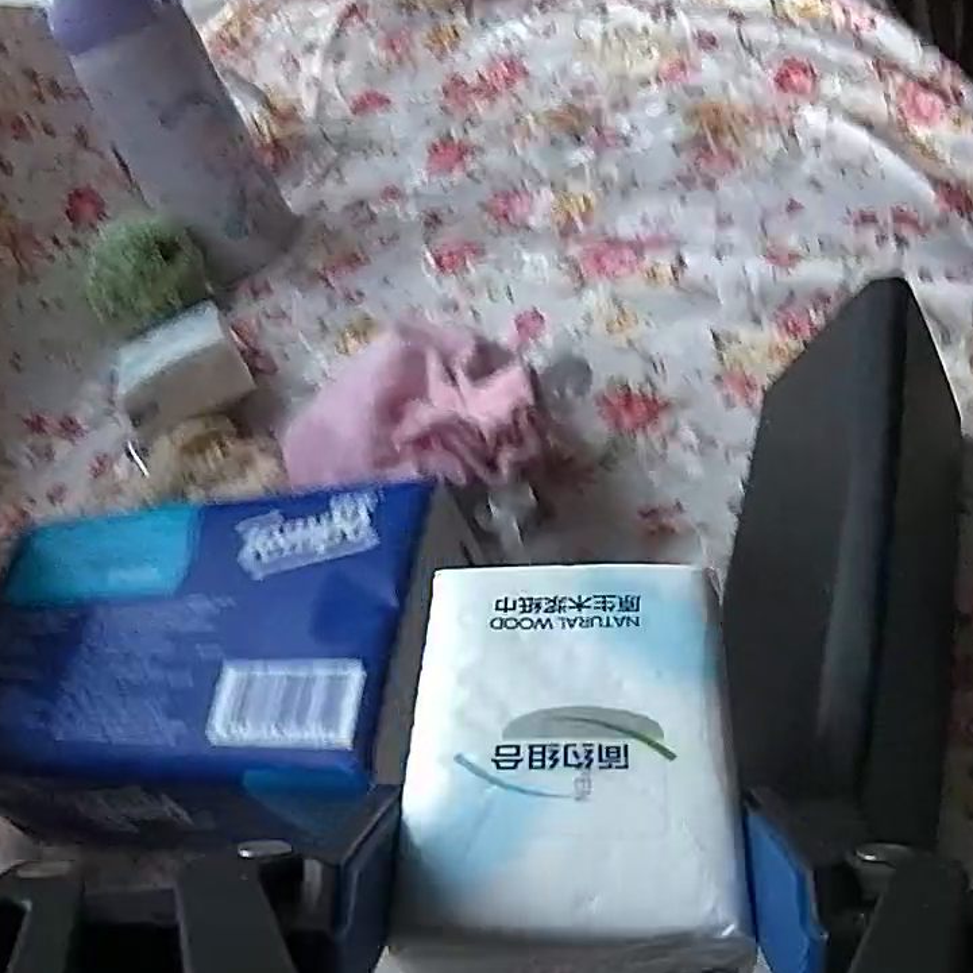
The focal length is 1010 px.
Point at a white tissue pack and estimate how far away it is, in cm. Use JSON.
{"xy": [568, 795], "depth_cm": 12.1}
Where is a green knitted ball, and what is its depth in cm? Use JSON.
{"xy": [142, 266], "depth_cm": 43.0}
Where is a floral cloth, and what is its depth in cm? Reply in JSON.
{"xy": [621, 143], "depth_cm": 46.5}
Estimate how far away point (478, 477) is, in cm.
27.6
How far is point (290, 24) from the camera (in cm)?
61.6
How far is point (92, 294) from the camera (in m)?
0.444
